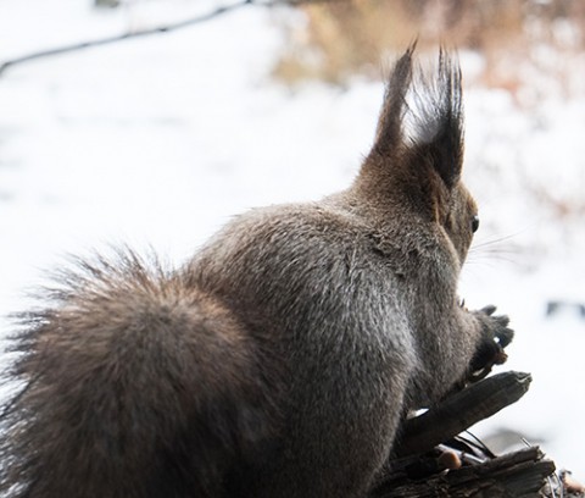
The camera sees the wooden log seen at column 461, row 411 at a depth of 0.70 meters.
